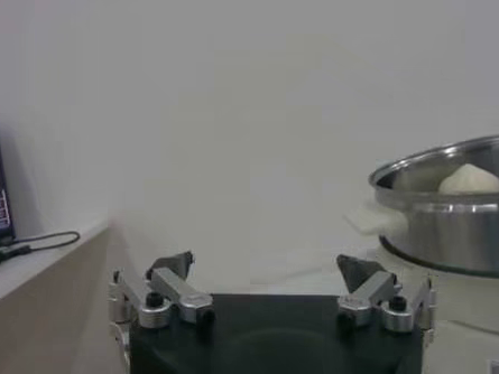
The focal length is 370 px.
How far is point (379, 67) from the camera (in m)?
0.685
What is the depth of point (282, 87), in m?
0.699
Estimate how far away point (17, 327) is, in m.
0.781
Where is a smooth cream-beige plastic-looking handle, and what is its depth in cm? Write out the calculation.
Location: (376, 220)
Opposite edges: (344, 215), (406, 219)
Size in pixels = √((406 − 344)² + (219 − 215)²) = 62 px
Actual size ≈ 6.5 cm
Depth = focal length × actual size ÷ size in pixels = 370 × 6.5 ÷ 62 = 38.8 cm
